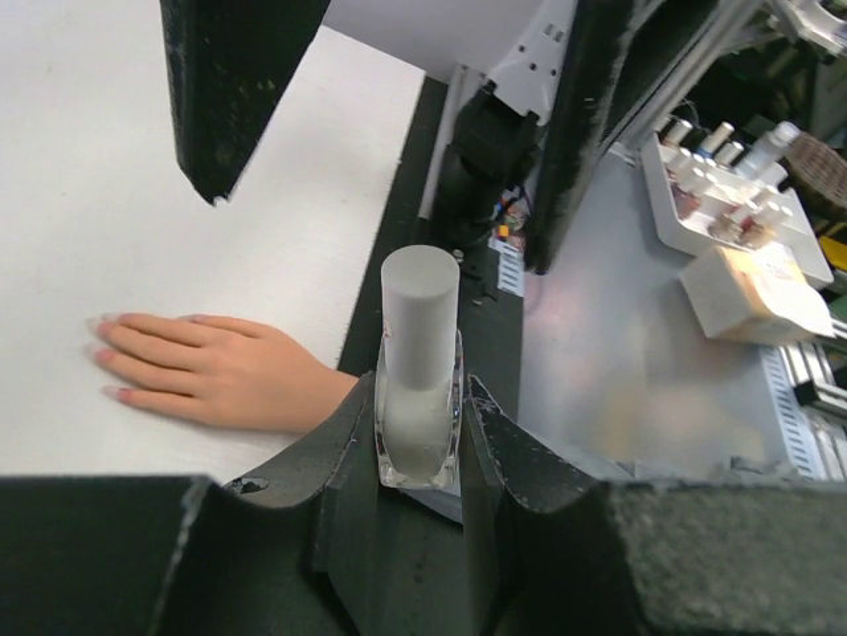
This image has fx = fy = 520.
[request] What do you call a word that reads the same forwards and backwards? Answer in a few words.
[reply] A palindrome
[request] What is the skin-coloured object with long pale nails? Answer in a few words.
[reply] A fake-looking hand
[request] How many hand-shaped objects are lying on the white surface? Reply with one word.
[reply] One
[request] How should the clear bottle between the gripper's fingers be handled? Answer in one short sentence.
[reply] Hold it upright with a gentle, steady grip so it doesn't slip or crack.
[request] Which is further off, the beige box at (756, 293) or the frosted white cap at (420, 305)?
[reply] The beige box.
